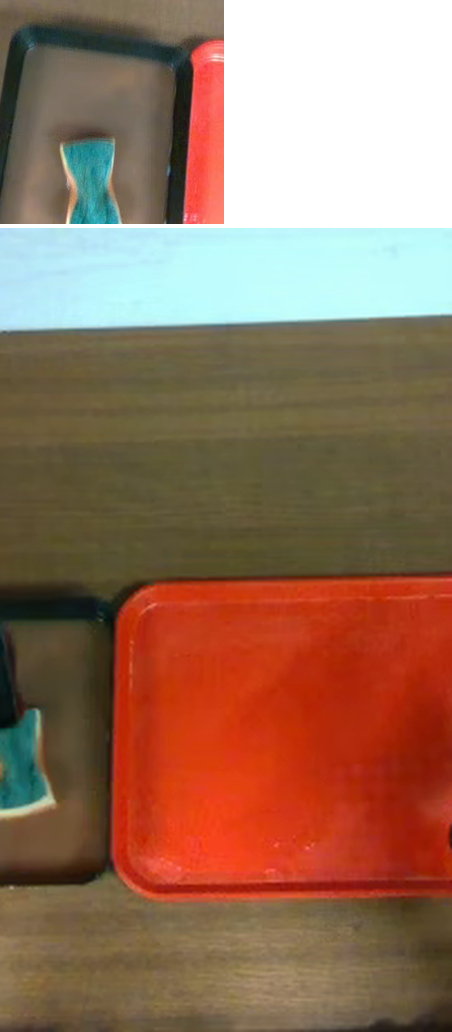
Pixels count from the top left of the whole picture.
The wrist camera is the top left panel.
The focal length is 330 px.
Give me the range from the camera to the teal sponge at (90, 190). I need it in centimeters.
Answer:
32.5 centimeters.
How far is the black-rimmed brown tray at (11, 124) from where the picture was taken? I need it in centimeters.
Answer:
35.1 centimeters.
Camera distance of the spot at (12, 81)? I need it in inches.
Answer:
13.5 inches.
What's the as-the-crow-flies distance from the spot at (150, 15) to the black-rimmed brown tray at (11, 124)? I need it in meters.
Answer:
0.203 meters.
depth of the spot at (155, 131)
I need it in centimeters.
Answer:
36.8 centimeters.
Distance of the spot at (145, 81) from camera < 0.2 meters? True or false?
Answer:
False.
